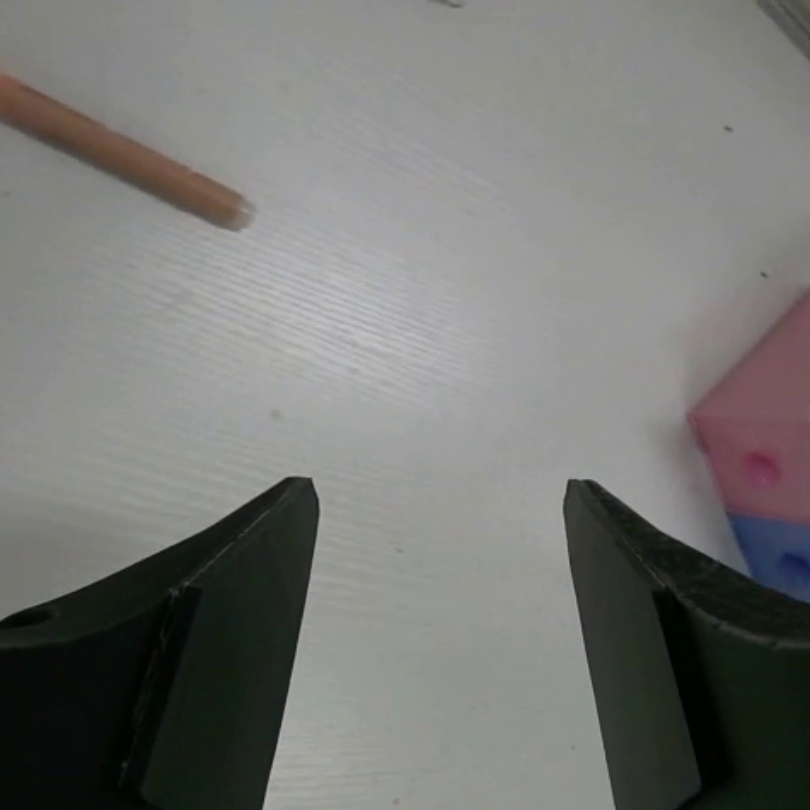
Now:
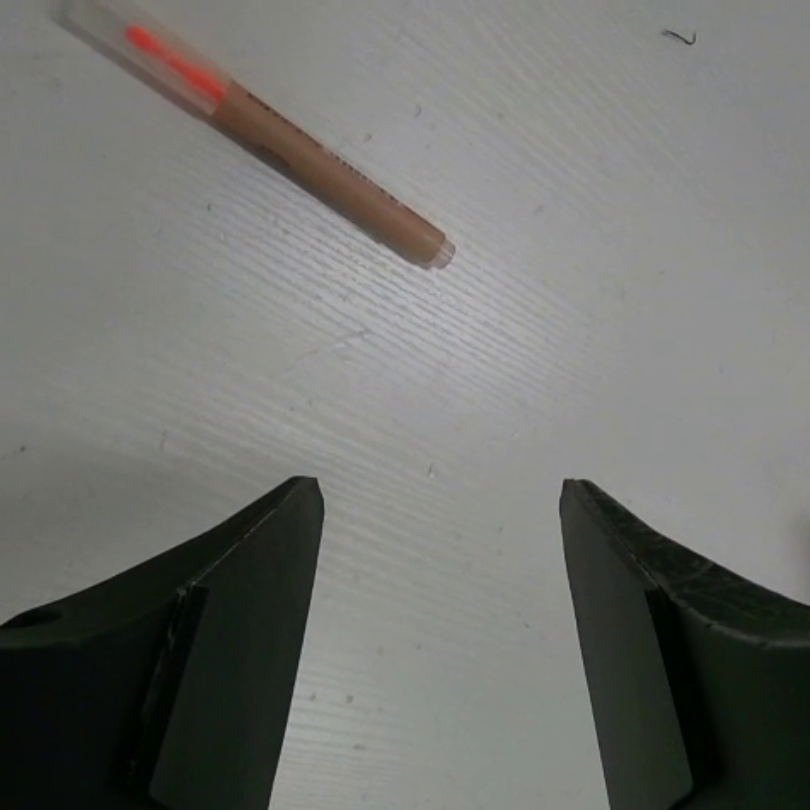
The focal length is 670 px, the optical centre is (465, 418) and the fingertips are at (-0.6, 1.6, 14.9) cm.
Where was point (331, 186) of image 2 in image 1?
[121, 162]
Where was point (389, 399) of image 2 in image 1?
[220, 351]
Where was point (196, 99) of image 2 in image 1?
out of view
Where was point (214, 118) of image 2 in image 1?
out of view
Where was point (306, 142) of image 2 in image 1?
[87, 124]
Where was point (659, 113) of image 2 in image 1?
[440, 70]
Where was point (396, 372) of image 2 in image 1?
[222, 327]
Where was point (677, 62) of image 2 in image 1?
[450, 23]
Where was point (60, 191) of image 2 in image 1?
out of view
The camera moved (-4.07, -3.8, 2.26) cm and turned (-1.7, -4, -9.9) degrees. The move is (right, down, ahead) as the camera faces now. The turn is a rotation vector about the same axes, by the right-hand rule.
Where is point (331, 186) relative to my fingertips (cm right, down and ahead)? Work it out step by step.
In image 1: (121, 162)
Lens distortion: small
With the camera's turn undone = (121, 162) rotated by (1.7, 4, 9.9) degrees = (223, 96)
Shift in x = 223 - 331 = -108 px
Pixels from centre = 223 - 465 = -242 px
Depth = (focal length × move right - pixels from centre × move ahead) / shift = (670 × (-4.07) - (-242) × 2.26) / (-108) = (-2726.9 - (-546.92)) / (-108) = -2179.98 / (-108) = 20.2 cm
Right of the camera = (x - centre x) × depth / focal length = (331 - 465) × 20.2 / 670 = -4.0 cm
Down from the camera = (y - centre y) × depth / focal length = (186 - 418) × 20.2 / 670 = -7.0 cm
Offset = (right, down, depth) - fingertips = (-4.0, -7.0, 20.2) - (-0.6, 1.6, 14.9) = (-3.4, -8.6, 5.3) cm
Would the fingertips close on that exact spot? no
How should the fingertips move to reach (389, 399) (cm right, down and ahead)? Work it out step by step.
In image 1: (220, 351)
Lens distortion: small
With the camera's turn undone = (220, 351) rotated by (1.7, 4, 9.9) degrees = (287, 296)
Shift in y = 296 - 399 = -103 px
Pixels from centre = 296 - 418 = -122 px
Depth = (focal length × move down - pixels from centre × move ahead) / shift = (670 × (-3.8) - (-122) × 2.26) / (-103) = (-2546 - (-275.72)) / (-103) = -2270.28 / (-103) = 22.0 cm
Right of the camera = (x - centre x) × depth / focal length = (389 - 465) × 22.0 / 670 = -2.5 cm
Down from the camera = (y - centre y) × depth / focal length = (399 - 418) × 22.0 / 670 = -0.6 cm
Offset = (right, down, depth) - fingertips = (-2.5, -0.6, 22.0) - (-0.6, 1.6, 14.9) = (-1.9, -2.2, 7.1) cm
Would the fingertips close on that exact spot? no
